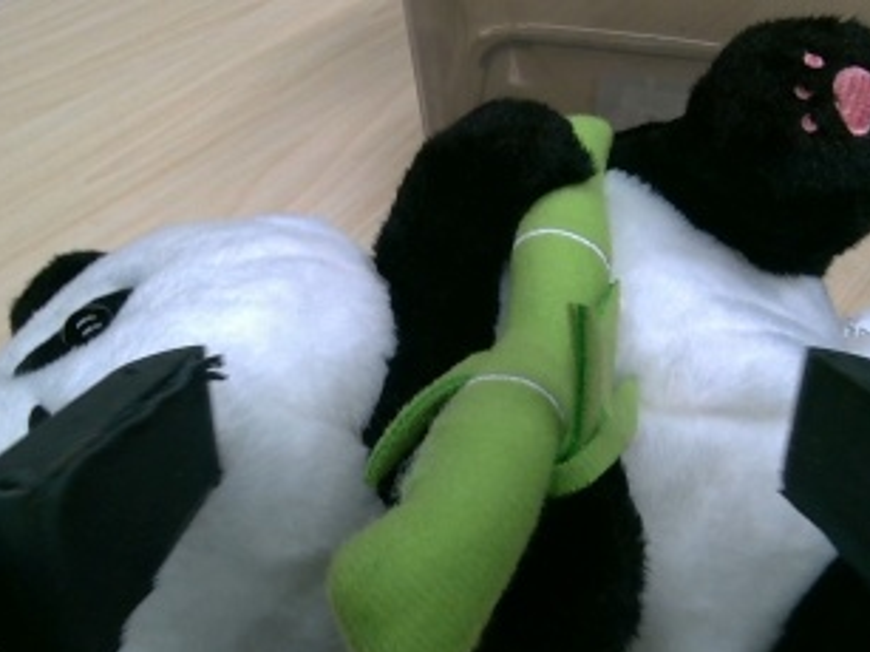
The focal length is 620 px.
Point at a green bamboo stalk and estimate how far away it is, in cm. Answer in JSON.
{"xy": [514, 426], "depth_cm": 8.2}
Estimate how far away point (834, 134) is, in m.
0.113
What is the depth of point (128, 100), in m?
0.311
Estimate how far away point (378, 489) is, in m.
0.108
